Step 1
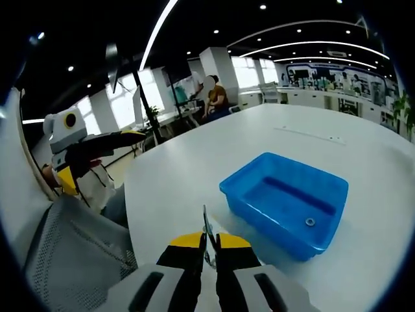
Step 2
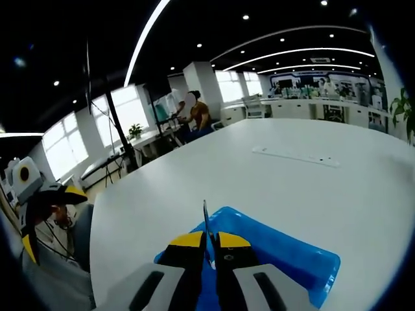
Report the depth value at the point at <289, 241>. 0.11 m or so.
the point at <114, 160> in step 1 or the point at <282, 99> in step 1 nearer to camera Pretty sure it's the point at <282, 99> in step 1.
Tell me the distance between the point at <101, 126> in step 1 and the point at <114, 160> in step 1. It's about 1.13 m.
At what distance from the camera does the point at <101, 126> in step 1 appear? 3.06 m or so.
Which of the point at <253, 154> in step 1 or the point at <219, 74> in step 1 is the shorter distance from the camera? The point at <253, 154> in step 1, it seems.
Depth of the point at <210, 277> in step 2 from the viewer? About 0.13 m from the camera.
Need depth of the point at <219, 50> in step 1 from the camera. 3.08 m, roughly.
